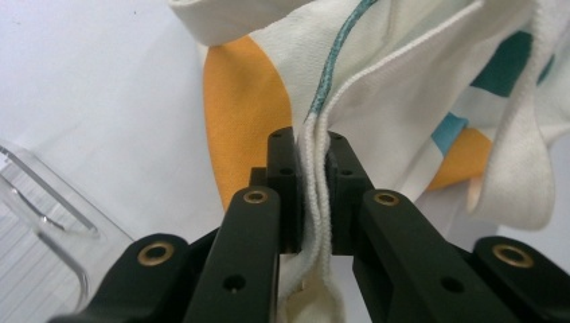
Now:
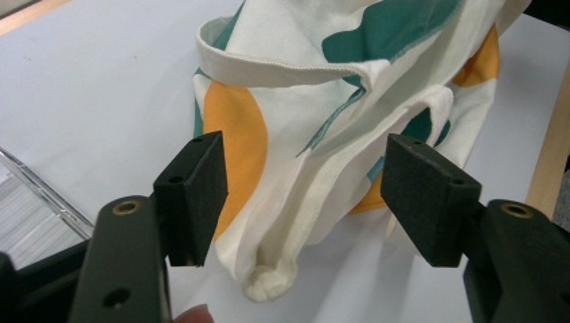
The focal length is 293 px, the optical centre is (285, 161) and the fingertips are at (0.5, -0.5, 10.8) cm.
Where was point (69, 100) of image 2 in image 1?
[65, 70]
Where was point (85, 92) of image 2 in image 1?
[82, 59]
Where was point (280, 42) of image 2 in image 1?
out of view
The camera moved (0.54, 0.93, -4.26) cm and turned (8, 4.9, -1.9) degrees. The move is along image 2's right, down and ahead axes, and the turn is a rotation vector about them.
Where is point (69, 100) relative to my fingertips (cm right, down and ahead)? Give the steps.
In image 1: (65, 70)
Lens distortion: small
With the camera's turn undone = (65, 70) rotated by (-8, -4.9, 1.9) degrees = (35, 101)
Disparity in x = 35 - 69 = -34 px
Pixels from centre = 35 - 285 = -250 px
Depth = (focal length · move right - pixels from centre · move ahead) / disparity = (293 · 0.54 - (-250) · (-4.26)) / (-34) = (158.22 - 1065) / (-34) = -906.78 / (-34) = 26.7 cm
Right of the camera ≈ -19.9 cm
Down from the camera ≈ -5.6 cm
From the fingertips = (right, down, depth) - fingertips = (-19.9, -5.6, 26.7) - (0.5, -0.5, 10.8) = (-20.4, -5.1, 15.9) cm
Between the fingers? no
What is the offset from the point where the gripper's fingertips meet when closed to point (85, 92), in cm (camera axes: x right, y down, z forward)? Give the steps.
In image 1: (82, 59)
Lens distortion: small
With the camera's turn undone = (82, 59) rotated by (-8, -4.9, 1.9) degrees = (55, 91)
Disparity in x = 55 - 85 = -30 px
Pixels from centre = 55 - 285 = -230 px
Depth = (focal length · move right - pixels from centre · move ahead) / disparity = (293 · 0.54 - (-230) · (-4.26)) / (-30) = (158.22 - 979.8) / (-30) = -821.58 / (-30) = 27.4 cm
Right of the camera ≈ -18.9 cm
Down from the camera ≈ -6.6 cm
From the fingertips = (right, down, depth) - fingertips = (-18.9, -6.6, 27.4) - (0.5, -0.5, 10.8) = (-19.4, -6.1, 16.6) cm
Between the fingers? no
